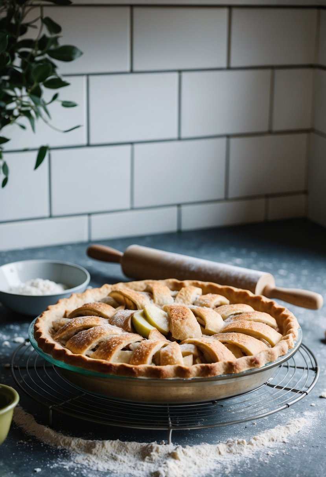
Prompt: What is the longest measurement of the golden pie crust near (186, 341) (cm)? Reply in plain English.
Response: around 26.7 cm

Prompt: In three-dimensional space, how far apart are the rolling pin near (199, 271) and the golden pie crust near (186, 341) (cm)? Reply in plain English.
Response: About 30.5 cm.

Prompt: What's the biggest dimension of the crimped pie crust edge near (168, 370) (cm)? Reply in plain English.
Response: 26.0 cm end to end.

